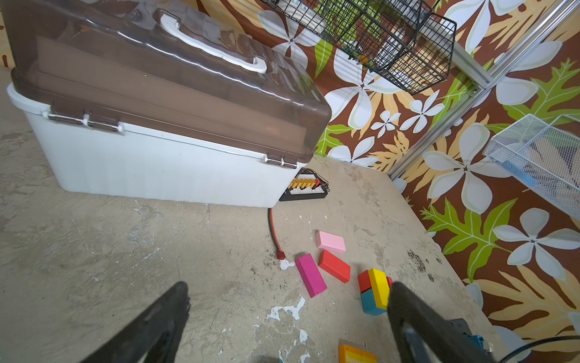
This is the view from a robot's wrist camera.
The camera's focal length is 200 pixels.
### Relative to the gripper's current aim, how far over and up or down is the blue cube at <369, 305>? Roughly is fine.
right: 14 centimeters, down: 25 centimeters

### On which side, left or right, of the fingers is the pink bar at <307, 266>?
right

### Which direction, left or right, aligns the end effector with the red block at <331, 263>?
right

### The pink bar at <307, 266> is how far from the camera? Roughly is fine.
35 centimeters

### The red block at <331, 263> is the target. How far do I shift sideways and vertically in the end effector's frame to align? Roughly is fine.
right: 8 centimeters, down: 21 centimeters

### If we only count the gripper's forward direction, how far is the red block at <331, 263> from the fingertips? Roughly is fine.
21 centimeters

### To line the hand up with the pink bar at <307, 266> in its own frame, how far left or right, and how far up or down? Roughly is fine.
right: 3 centimeters, down: 19 centimeters

